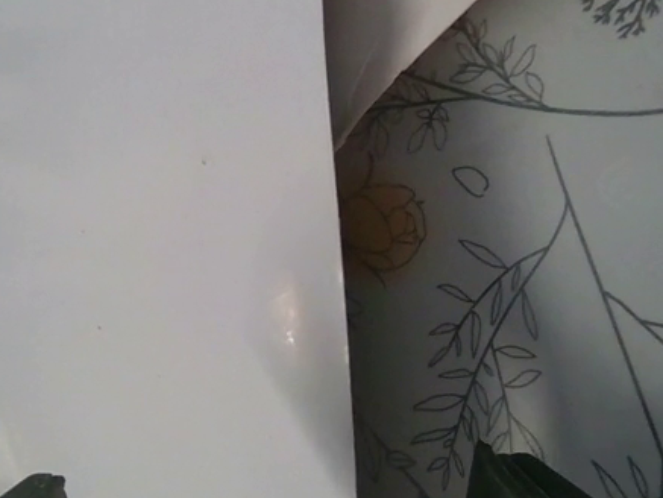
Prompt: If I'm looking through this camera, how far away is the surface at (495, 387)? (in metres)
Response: 0.108 m.

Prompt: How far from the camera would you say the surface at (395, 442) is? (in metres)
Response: 0.122 m.

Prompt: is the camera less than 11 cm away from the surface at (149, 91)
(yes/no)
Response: No.

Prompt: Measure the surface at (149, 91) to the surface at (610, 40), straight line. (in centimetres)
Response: 10.8 cm.

